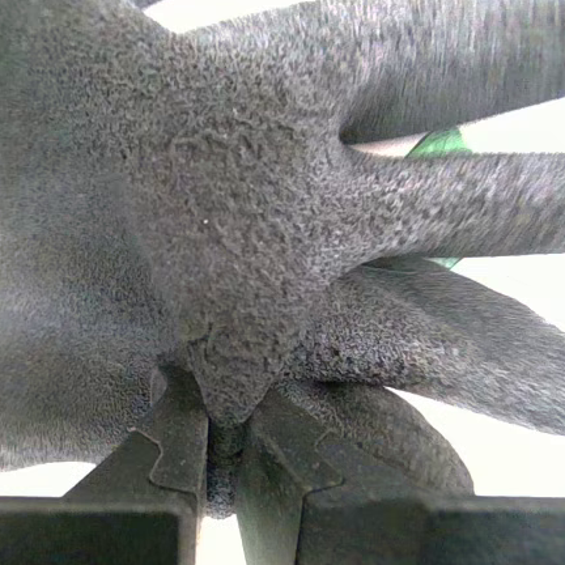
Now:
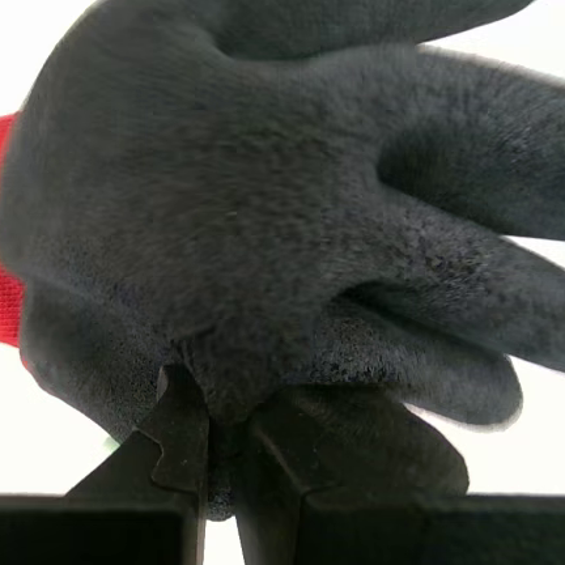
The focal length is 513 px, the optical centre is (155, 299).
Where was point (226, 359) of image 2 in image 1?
moved
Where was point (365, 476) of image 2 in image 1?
on the gripper
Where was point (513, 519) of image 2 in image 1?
on the gripper
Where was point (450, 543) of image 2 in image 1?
on the gripper
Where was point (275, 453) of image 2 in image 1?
on the gripper
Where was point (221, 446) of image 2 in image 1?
on the gripper
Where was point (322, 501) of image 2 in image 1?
on the gripper
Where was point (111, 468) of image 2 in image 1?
on the gripper
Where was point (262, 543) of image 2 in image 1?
on the gripper
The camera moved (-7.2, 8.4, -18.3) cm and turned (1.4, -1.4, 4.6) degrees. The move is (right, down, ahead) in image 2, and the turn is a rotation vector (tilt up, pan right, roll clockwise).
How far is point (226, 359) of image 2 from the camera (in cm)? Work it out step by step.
Same point in image 1: it moved, so can't triangulate
Depth ≈ 9.6 cm
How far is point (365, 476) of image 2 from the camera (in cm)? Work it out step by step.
Same point in image 1: it moves with the camera, so can't triangulate
Depth ≈ 6.0 cm
